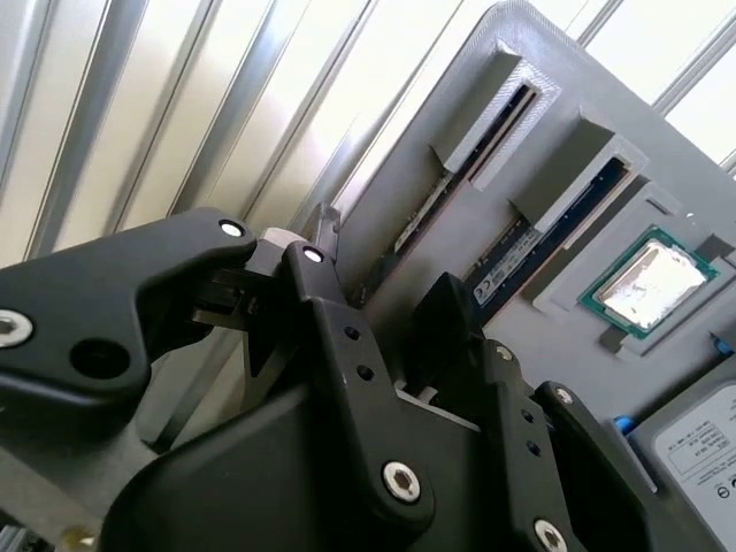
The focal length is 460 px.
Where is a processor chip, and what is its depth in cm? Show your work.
Location: (652, 278)
Endpoints: (612, 322), (686, 248)
Size in pixels = √((686 - 612)² + (322 - 248)²) = 105 px
True size ≈ 3.7 cm
Distance from the camera = focal length × true size / size in pixels = 460 × 3.7 / 105 = 16.2 cm
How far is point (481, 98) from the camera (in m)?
0.131
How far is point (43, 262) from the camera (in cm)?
6.8
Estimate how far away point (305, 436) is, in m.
0.071
